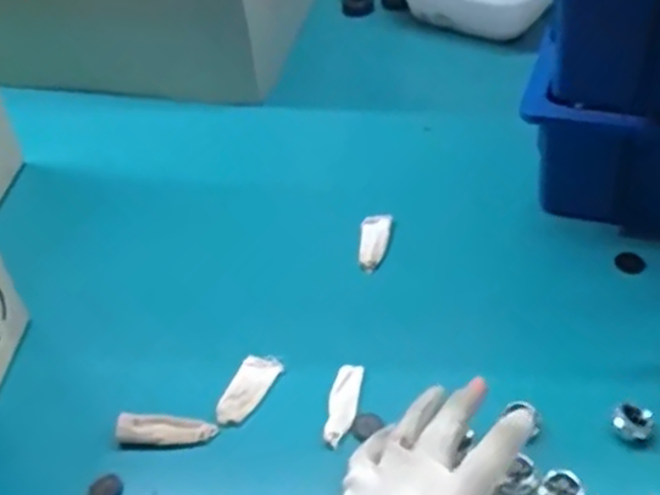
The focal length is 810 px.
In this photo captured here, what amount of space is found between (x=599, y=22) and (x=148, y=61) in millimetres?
485

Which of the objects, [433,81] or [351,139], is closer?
[351,139]

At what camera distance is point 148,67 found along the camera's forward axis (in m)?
0.848

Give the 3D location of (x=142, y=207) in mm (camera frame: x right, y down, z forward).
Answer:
(-170, -36, 735)

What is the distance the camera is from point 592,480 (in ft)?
1.613

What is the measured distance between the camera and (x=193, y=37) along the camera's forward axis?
2.683ft

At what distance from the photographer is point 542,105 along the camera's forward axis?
23.88 inches

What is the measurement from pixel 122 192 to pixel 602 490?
493 millimetres

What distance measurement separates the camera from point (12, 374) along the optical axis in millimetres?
591

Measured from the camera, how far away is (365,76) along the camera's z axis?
0.851 metres

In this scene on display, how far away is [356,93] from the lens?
0.824m

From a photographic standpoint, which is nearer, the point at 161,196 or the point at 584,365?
the point at 584,365

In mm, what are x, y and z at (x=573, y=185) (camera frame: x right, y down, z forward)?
(195, -49, 641)

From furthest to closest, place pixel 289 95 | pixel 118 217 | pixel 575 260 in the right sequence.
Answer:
pixel 289 95 > pixel 118 217 > pixel 575 260

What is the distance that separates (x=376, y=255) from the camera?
65.3 centimetres

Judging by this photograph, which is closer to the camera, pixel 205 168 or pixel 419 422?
pixel 419 422

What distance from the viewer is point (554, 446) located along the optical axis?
0.514m

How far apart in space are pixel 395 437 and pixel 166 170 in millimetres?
394

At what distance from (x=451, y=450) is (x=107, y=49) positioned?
581 mm

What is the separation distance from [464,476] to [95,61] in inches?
24.05

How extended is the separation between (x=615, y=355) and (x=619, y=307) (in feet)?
0.158

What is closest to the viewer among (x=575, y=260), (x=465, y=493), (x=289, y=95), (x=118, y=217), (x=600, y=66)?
(x=465, y=493)

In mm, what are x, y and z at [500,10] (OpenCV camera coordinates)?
(189, -262, 887)
